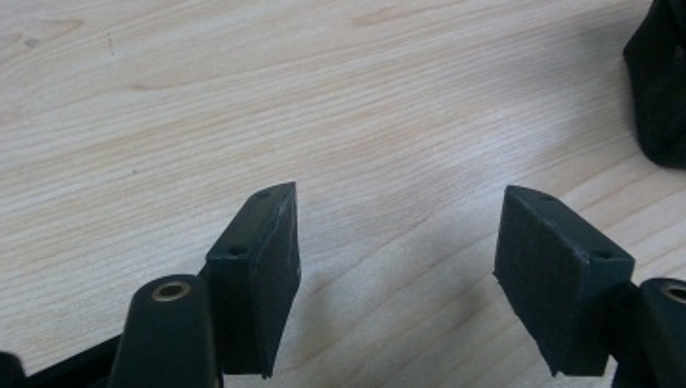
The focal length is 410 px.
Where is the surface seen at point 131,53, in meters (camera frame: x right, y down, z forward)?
(-0.086, -0.058, 0.174)

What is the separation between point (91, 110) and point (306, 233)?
0.327ft

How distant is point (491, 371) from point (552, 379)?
1.5 centimetres

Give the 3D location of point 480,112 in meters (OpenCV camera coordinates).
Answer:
(0.048, -0.029, 0.143)

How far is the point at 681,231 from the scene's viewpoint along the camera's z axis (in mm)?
115

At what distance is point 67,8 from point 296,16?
10.6 centimetres

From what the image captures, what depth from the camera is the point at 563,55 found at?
0.503 feet

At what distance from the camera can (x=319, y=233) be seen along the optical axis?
0.125 metres

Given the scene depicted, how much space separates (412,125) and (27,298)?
0.130m

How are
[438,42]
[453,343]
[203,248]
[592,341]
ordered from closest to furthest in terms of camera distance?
[592,341]
[453,343]
[203,248]
[438,42]

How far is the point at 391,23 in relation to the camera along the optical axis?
170 mm

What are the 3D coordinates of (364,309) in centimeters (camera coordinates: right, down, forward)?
(0.6, 3.2, 11.3)

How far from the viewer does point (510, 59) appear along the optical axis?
0.507 ft

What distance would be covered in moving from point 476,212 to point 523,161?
0.083 ft

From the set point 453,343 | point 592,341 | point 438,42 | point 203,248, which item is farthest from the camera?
point 438,42

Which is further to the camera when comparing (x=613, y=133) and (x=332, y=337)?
(x=613, y=133)

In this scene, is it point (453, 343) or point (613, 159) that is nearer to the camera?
point (453, 343)

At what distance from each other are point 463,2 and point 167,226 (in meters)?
0.146

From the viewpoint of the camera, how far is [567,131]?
13.6 cm

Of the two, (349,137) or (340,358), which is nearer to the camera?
(340,358)

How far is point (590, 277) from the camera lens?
0.058 m

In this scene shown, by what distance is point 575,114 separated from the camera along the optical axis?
0.139 metres

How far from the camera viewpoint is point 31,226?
0.446 ft
